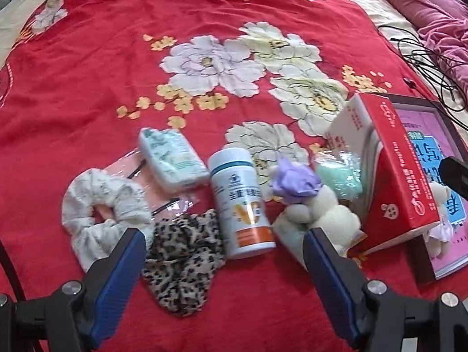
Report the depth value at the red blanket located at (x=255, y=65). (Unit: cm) 43.0 centimeters.
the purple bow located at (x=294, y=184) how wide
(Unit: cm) 4.4 centimeters.
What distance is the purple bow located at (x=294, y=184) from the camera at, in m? 0.238 meters.
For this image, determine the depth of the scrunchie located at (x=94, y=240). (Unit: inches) 8.7 inches.
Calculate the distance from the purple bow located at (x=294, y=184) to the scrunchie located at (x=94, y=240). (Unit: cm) 18.8 centimeters.
